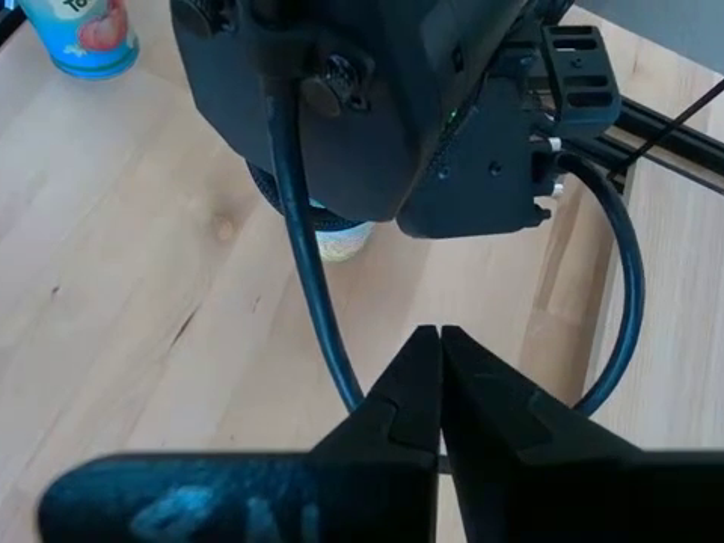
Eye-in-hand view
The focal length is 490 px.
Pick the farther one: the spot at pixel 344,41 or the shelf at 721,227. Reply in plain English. Comparing the shelf at 721,227 and the spot at pixel 344,41, the more distant object is the shelf at 721,227.
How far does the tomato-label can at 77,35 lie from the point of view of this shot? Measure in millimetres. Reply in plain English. The depth of the tomato-label can at 77,35 is 357 millimetres.
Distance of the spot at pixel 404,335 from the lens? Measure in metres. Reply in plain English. The camera is separated from the spot at pixel 404,335 by 0.37 metres.
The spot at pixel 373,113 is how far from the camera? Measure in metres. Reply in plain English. The spot at pixel 373,113 sits 0.09 metres from the camera.
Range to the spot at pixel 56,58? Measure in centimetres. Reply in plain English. Along the camera's viewing axis, the spot at pixel 56,58 is 38 centimetres out.
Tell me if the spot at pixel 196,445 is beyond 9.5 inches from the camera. yes
